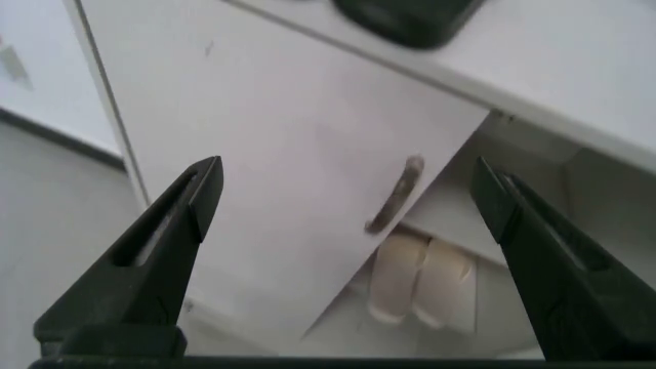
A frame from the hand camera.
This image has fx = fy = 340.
Depth reading at pixel 40,276, in cm? A rough figure will do. Return JSON.
=> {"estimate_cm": 70}
depth of pixel 43,288
(Unit: cm) A rough figure will do. Return JSON.
=> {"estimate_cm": 69}
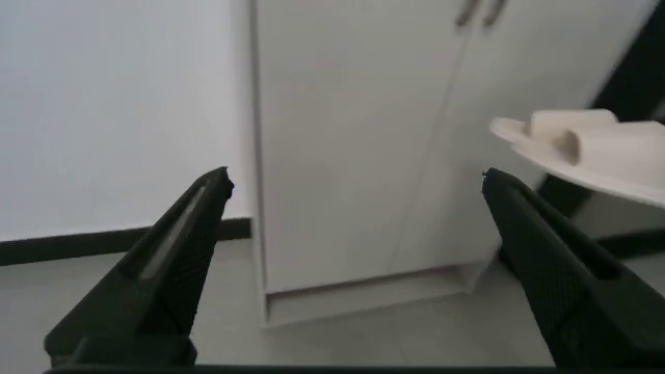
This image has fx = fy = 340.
Depth reading at the cream slippers at 581,140, in cm? A rough figure will do. Return JSON.
=> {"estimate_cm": 24}
depth of pixel 464,310
(Unit: cm) A rough figure will do. Return JSON.
=> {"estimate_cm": 72}
